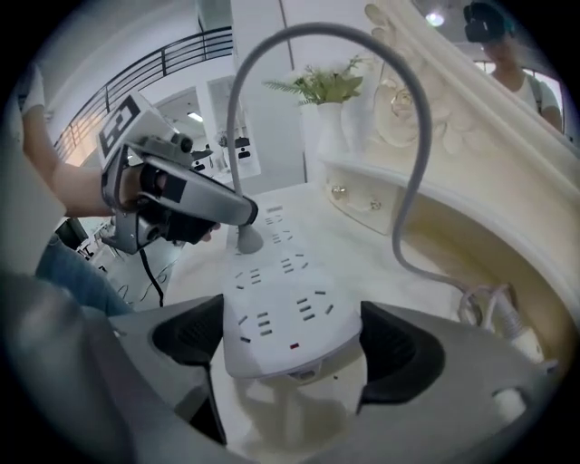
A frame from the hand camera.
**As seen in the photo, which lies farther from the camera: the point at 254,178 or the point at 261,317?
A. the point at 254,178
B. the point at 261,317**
A. the point at 254,178

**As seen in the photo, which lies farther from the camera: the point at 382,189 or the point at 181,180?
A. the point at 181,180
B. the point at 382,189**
B. the point at 382,189

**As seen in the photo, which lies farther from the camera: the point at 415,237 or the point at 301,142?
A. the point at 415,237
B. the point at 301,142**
B. the point at 301,142

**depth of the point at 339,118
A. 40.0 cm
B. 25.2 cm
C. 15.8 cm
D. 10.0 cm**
B. 25.2 cm

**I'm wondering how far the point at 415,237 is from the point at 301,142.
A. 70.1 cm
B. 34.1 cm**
A. 70.1 cm

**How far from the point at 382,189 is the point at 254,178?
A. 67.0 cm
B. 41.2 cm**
A. 67.0 cm

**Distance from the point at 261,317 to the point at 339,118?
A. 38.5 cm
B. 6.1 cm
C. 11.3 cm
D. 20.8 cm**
A. 38.5 cm

